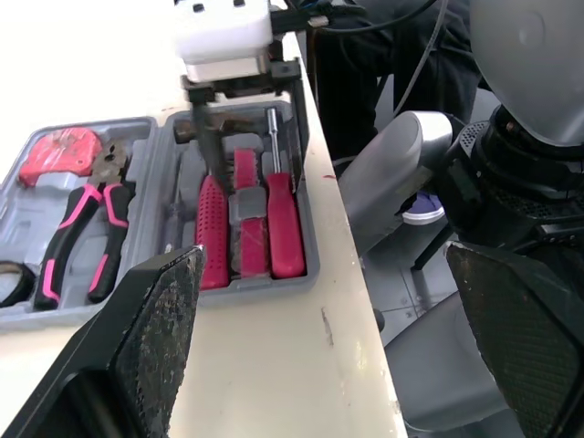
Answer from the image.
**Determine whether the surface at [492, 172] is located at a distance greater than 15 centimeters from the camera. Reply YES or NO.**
YES.

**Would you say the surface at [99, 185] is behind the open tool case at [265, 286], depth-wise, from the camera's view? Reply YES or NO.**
YES.

